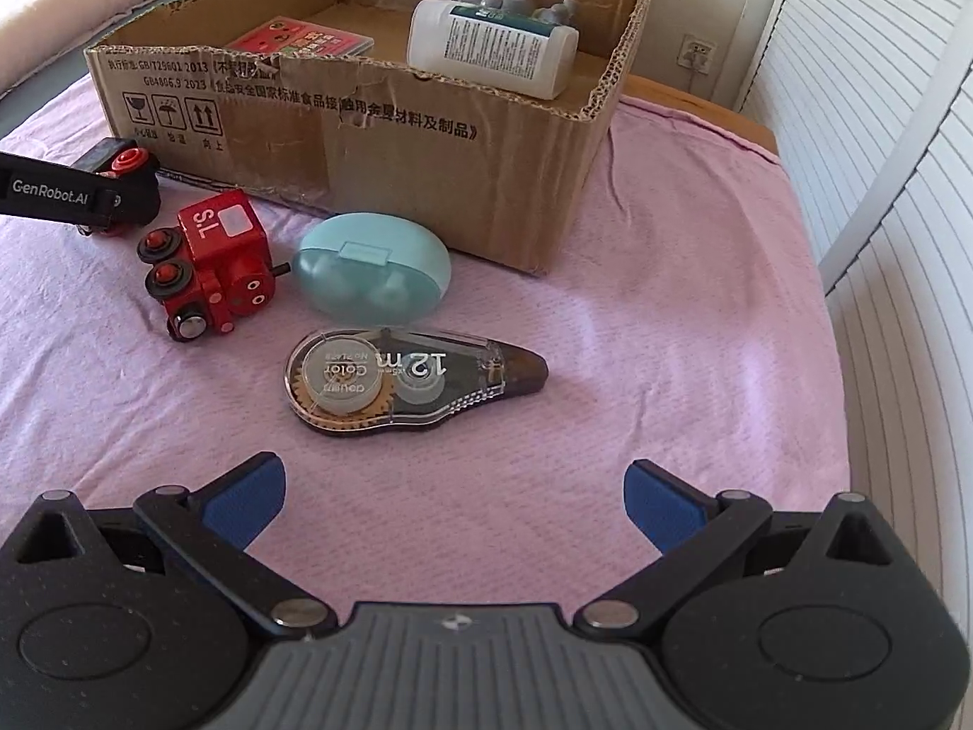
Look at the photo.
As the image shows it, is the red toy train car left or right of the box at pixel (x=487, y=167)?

Left.

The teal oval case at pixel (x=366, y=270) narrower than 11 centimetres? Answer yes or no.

Yes.

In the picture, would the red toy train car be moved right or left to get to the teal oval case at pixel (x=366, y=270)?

Right.

